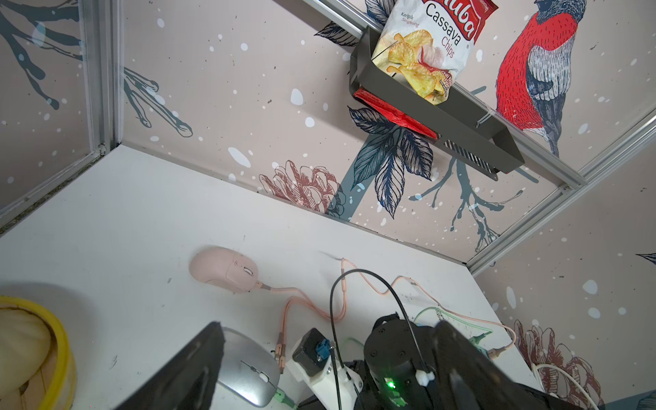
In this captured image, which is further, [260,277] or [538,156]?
[538,156]

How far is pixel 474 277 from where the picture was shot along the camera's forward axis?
0.917 meters

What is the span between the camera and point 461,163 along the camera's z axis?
0.671 meters

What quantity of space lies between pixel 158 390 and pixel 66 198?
1.585ft

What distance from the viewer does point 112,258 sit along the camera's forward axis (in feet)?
1.117

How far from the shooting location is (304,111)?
544 millimetres

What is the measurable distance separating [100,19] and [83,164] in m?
0.253

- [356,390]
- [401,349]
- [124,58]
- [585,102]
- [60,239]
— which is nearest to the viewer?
[401,349]

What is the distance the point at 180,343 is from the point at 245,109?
433mm

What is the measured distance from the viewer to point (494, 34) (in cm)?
49.1

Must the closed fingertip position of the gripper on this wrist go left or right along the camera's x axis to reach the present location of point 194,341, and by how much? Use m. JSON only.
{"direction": "left", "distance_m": 0.046}

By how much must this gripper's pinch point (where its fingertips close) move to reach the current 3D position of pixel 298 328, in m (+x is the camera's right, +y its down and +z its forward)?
(-0.049, 0.158, 0.306)

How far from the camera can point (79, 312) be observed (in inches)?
11.15

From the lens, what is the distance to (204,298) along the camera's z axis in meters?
0.363

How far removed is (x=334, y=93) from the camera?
0.527 metres

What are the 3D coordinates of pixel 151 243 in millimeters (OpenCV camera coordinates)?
(-290, 67, 381)

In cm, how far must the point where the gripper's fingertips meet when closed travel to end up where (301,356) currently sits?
19.1

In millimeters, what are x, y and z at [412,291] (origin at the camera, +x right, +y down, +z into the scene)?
(231, 230, 620)

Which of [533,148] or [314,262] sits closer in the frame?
[314,262]

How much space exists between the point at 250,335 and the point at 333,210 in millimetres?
420

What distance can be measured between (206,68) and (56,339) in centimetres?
45.4

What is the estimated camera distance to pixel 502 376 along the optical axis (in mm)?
66

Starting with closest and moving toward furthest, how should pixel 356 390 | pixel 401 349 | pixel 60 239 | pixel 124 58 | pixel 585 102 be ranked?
pixel 401 349 < pixel 356 390 < pixel 60 239 < pixel 124 58 < pixel 585 102

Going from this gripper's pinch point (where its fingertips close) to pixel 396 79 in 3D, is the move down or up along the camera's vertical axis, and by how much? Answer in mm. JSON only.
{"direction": "up", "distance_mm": 235}

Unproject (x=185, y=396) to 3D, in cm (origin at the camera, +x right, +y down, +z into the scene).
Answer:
(-4.4, 5.7, 7.1)

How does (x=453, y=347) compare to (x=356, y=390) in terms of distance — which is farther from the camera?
(x=356, y=390)

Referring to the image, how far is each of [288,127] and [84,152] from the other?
0.427 meters
